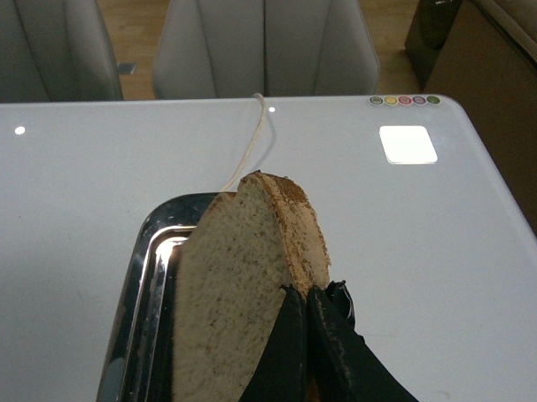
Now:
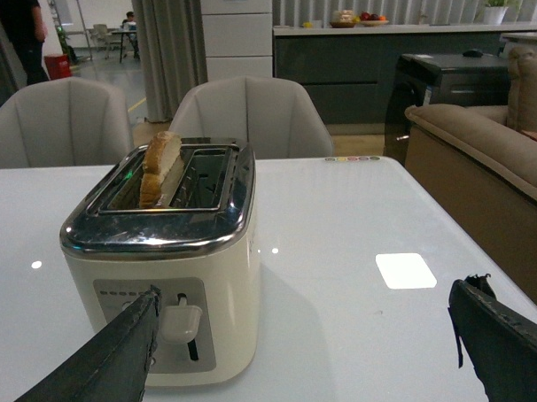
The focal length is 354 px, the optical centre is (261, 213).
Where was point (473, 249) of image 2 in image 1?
out of view
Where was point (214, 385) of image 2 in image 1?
out of view
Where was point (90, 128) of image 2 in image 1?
[49, 27]
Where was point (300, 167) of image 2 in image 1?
[339, 115]
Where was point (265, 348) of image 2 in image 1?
out of view
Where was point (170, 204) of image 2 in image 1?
out of view
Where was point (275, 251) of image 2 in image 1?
hidden
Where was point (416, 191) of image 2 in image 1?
[483, 169]
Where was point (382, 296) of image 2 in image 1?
[443, 360]
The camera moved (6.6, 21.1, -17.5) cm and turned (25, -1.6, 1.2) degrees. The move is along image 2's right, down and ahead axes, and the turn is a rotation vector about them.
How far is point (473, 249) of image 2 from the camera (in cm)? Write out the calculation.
In image 1: out of view, so can't triangulate
Depth by eye ~ 54.7 cm
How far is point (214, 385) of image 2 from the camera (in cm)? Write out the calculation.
In image 1: out of view, so can't triangulate
Depth by eye ~ 35.9 cm
